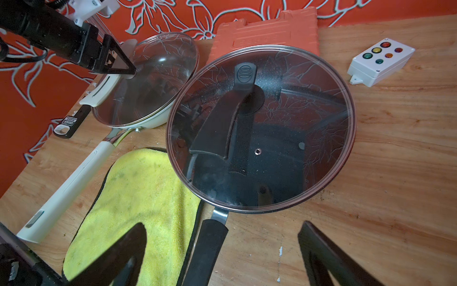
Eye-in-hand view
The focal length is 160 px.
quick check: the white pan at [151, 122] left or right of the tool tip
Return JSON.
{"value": "left"}
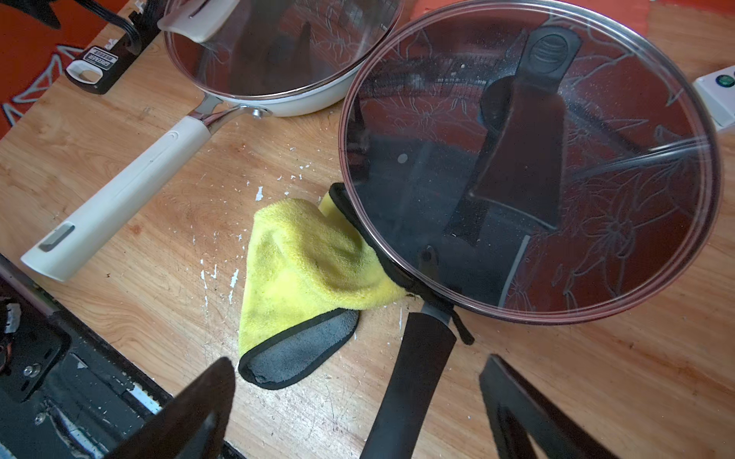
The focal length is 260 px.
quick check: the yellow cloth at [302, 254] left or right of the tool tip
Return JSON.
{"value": "left"}
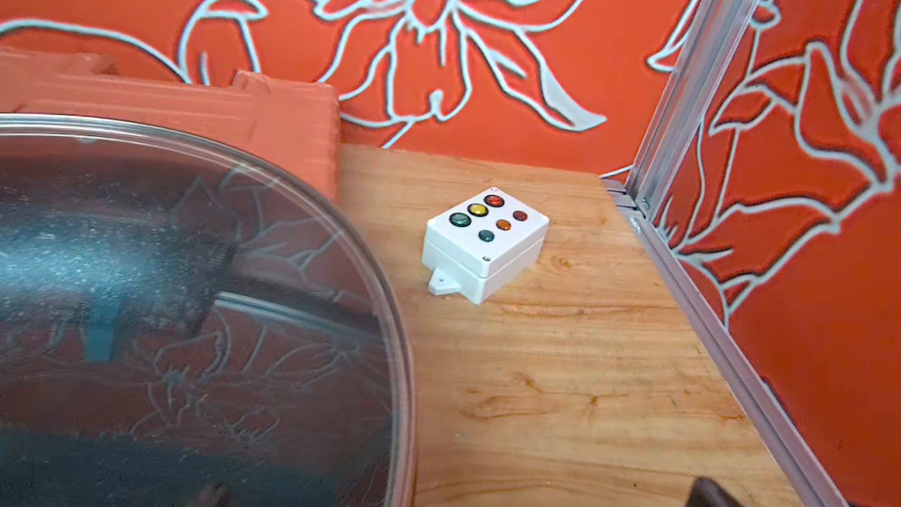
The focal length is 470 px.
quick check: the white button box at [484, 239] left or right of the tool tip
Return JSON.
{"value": "right"}
